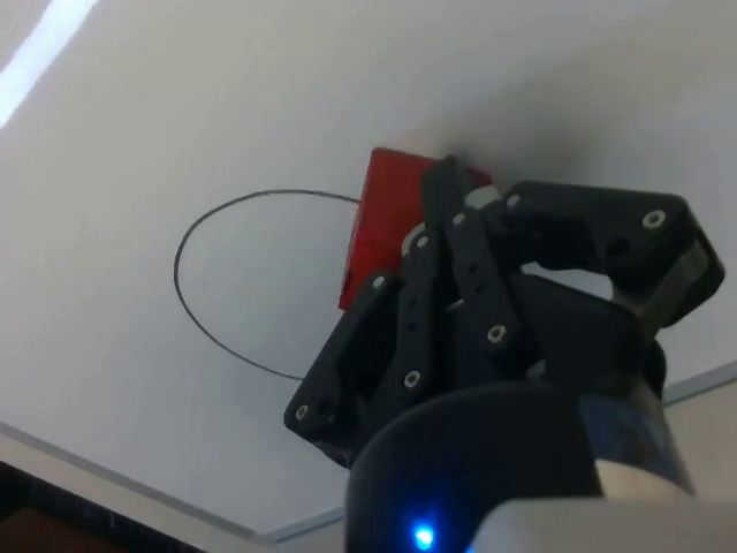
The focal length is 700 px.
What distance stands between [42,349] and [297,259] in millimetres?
195

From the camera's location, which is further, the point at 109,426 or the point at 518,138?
the point at 109,426

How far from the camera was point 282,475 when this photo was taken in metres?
0.525

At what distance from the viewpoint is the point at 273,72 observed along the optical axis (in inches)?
10.51

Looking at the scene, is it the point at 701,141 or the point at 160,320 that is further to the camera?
the point at 160,320

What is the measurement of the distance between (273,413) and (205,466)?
0.107 m

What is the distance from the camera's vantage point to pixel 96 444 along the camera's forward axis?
52.2 cm

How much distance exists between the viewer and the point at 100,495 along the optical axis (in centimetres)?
60.0

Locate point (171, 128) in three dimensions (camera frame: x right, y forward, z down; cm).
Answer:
(-8.3, 29.3, -6.7)

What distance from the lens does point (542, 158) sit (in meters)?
0.281

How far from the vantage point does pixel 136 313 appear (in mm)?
393

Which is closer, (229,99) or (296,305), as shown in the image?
(229,99)

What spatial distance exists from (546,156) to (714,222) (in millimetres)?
80

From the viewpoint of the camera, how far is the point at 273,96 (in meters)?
0.275

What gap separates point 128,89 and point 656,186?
0.215 meters

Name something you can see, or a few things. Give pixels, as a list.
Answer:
- cube [380, 225]

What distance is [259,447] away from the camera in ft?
1.626

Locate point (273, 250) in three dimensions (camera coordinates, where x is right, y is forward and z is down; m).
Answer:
(-0.047, 0.341, -0.019)
